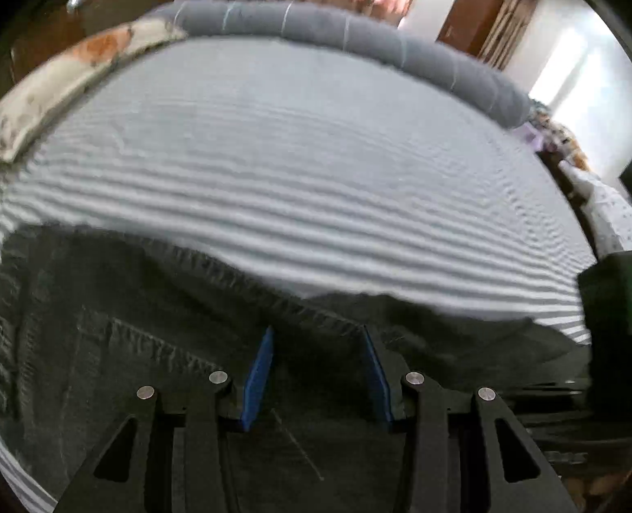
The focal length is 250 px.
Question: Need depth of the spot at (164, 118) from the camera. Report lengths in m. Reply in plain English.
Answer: The camera sees the spot at (164, 118) at a depth of 0.216m.

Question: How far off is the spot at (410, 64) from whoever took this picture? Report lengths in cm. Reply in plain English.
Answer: The estimated depth of the spot at (410, 64) from the camera is 58.7cm.

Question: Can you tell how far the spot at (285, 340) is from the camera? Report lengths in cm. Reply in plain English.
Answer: From the lens, the spot at (285, 340) is about 12.1cm away.

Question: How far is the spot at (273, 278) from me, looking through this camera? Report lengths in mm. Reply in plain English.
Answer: The z-distance from the camera to the spot at (273, 278) is 152mm.

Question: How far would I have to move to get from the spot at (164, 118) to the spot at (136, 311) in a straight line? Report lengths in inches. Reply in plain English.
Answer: As the crow flies, the spot at (164, 118) to the spot at (136, 311) is 8.9in.

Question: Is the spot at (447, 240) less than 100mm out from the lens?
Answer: no

